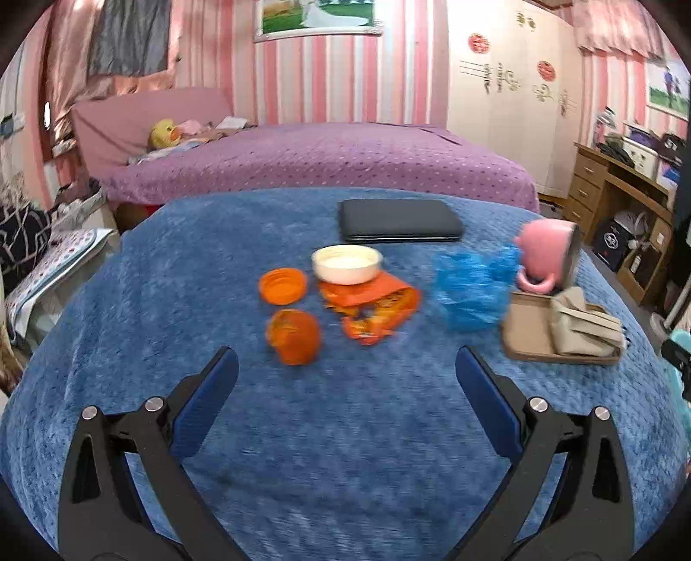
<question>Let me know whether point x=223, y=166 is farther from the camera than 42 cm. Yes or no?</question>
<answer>Yes.</answer>
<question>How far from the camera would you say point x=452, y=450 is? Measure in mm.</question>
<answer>120 mm.</answer>
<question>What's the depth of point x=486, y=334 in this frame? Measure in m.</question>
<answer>0.192 m.</answer>
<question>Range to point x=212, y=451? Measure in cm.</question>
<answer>11.7 cm.</answer>
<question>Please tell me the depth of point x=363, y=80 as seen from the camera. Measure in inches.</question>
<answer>86.2 in.</answer>
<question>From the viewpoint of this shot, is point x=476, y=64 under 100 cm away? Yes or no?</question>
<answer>No.</answer>
